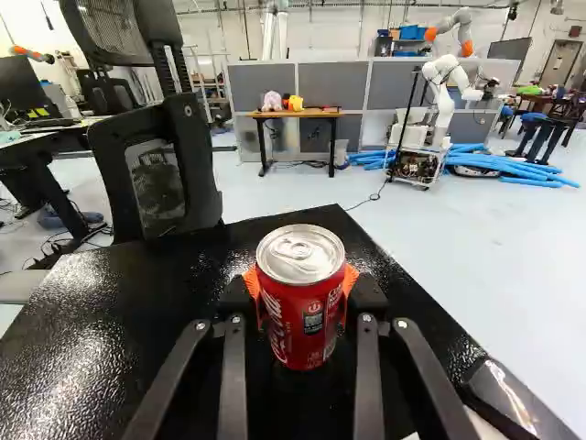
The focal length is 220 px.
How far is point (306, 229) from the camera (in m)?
0.156
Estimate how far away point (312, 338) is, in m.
0.152
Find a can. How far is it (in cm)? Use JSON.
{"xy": [299, 257], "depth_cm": 13.6}
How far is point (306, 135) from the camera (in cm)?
296.8
